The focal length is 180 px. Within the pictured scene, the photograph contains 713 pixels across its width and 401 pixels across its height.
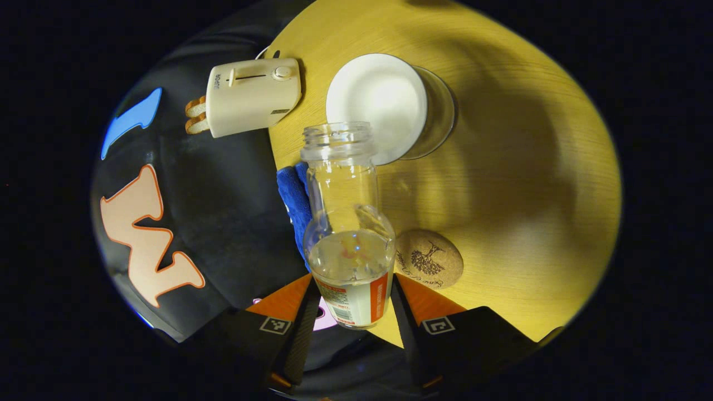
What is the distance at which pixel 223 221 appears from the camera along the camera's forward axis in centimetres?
35.6

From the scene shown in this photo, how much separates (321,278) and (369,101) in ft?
0.477

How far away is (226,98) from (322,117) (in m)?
0.155

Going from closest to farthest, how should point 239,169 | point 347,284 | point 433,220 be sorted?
1. point 347,284
2. point 433,220
3. point 239,169

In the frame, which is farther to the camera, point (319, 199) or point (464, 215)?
point (464, 215)

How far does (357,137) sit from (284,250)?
490 millimetres

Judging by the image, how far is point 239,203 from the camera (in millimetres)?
389

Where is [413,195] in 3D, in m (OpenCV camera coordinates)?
(0.055, -0.008, 0.165)

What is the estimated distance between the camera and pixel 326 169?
0.279 feet

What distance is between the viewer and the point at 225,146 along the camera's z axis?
35.3cm

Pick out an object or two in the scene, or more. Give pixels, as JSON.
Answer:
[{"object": "round yellow wooden table", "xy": [530, 184]}]

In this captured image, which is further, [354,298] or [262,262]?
[262,262]

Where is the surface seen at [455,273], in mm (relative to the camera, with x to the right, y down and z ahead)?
(100, 80, 146)

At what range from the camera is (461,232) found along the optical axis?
0.135 meters

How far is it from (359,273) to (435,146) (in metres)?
0.115

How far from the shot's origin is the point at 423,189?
6.03 inches

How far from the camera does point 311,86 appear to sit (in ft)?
0.728

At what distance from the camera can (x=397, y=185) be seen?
174 millimetres
